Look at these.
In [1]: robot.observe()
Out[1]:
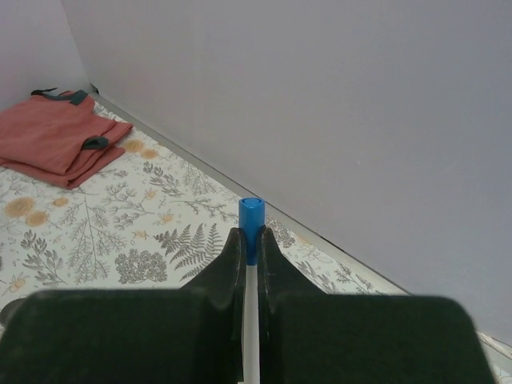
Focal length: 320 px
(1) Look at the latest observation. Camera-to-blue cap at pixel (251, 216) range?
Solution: 5.6 inches
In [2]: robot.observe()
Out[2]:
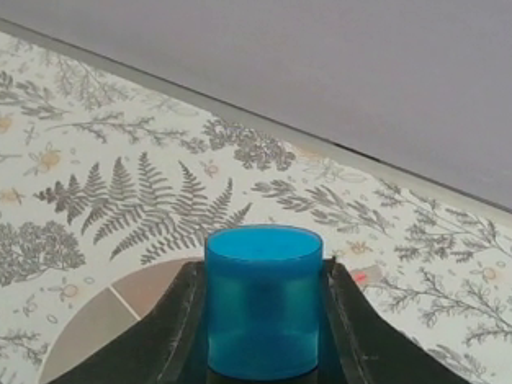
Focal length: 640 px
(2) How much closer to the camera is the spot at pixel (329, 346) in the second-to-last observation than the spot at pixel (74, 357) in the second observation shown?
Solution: 11.0 inches
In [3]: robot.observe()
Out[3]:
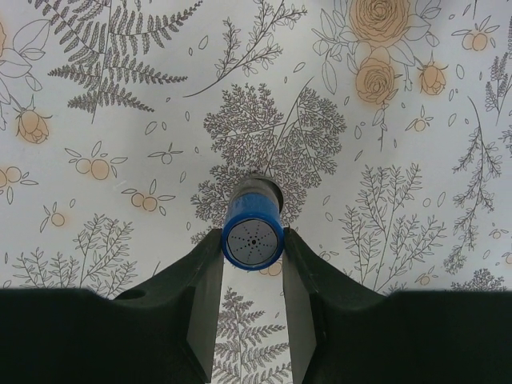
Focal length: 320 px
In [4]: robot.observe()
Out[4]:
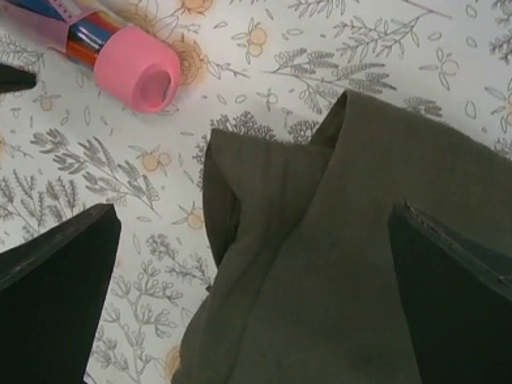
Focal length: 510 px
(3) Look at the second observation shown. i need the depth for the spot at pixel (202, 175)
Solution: 19.7 inches
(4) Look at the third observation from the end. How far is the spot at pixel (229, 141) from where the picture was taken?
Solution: 20.7 inches
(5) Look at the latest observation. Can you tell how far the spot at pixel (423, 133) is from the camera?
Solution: 9.6 inches
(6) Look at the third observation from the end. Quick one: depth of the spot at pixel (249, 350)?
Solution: 5.3 inches
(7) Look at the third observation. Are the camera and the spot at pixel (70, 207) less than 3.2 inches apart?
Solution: no
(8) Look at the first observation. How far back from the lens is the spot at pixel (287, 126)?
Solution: 16.8 inches
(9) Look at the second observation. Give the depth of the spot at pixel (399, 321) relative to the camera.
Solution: 16.8 inches
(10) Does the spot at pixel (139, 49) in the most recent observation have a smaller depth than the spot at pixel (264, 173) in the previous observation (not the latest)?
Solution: no
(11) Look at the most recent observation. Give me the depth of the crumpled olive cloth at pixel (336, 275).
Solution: 10.4 inches
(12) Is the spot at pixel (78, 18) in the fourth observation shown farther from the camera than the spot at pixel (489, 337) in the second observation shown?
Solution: no
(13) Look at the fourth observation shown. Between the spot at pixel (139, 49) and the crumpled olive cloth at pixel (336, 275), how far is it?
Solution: 6.3 inches
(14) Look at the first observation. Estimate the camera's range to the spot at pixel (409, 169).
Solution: 13.7 inches
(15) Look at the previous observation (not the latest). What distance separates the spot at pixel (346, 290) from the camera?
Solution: 3.0 inches
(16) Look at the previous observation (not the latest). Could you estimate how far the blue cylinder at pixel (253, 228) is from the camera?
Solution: 5.1 inches
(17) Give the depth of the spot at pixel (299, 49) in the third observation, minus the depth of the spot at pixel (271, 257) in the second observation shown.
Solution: 2.4 inches
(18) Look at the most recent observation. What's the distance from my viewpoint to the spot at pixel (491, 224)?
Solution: 9.6 inches
